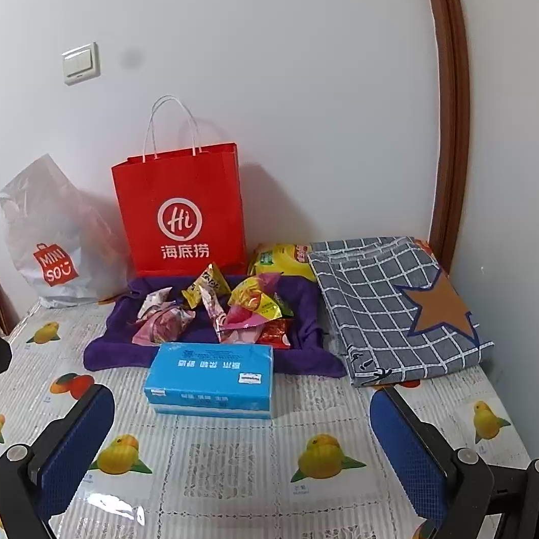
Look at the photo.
Before I do anything, I need to know how wide the blue tissue pack is. I need it in mm.
around 93 millimeters
Report the point-to-point distance between the purple cloth located at (113, 349) and the blue tissue pack located at (192, 379). I need it in mm.
around 166 millimeters
What depth would a depth sensor at the camera report for the purple cloth located at (113, 349), in mm?
around 452 millimeters
The red paper bag located at (178, 200) is how far from the camera, in mm?
around 528 millimeters
Looking at this photo, is the grey checked cloth located at (358, 273) or the blue tissue pack farther from where the picture was taken?
the grey checked cloth
